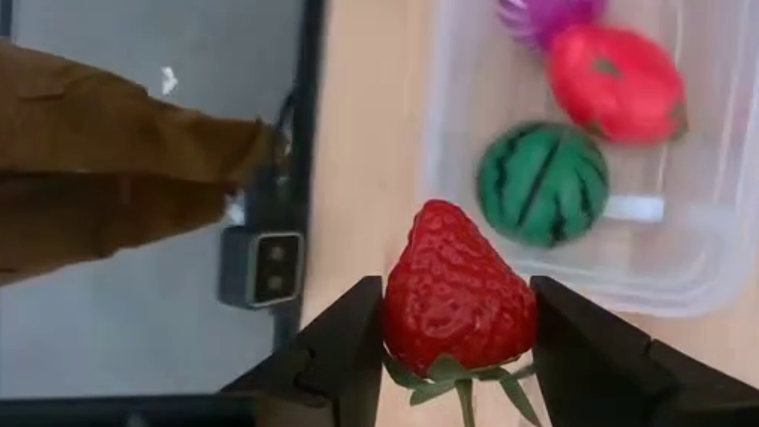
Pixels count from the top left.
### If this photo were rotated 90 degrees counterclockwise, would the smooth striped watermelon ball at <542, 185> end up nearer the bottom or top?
Top.

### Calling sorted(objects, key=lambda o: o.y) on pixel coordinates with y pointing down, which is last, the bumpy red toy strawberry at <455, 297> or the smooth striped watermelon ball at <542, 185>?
The bumpy red toy strawberry.

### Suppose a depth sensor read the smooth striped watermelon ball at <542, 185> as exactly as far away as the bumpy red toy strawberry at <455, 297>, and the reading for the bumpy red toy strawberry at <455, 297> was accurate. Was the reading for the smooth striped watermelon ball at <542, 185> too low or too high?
Too low.

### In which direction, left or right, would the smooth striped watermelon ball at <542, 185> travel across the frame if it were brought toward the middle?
Left.

